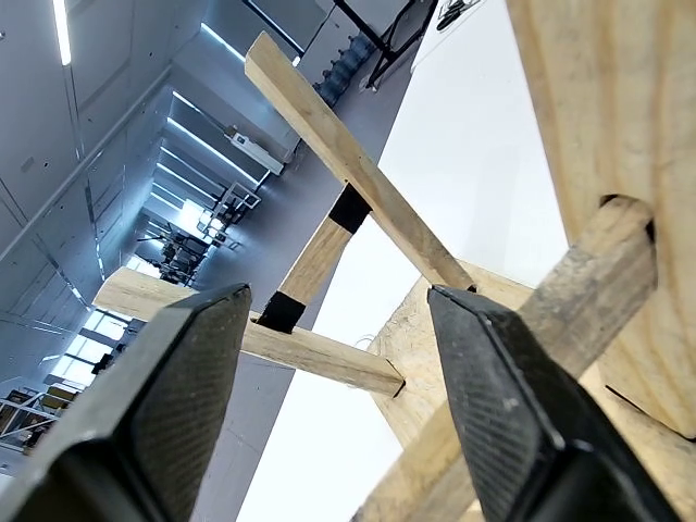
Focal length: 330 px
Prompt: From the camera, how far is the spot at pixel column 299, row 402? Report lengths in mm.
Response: That's 360 mm.

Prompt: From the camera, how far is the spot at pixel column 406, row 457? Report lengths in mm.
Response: That's 79 mm.

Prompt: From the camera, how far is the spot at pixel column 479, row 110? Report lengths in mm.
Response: That's 380 mm.

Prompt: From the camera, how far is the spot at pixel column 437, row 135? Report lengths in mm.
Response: That's 426 mm.

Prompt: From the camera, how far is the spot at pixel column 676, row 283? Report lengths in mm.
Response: That's 75 mm.

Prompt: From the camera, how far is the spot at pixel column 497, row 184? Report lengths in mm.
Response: That's 296 mm.

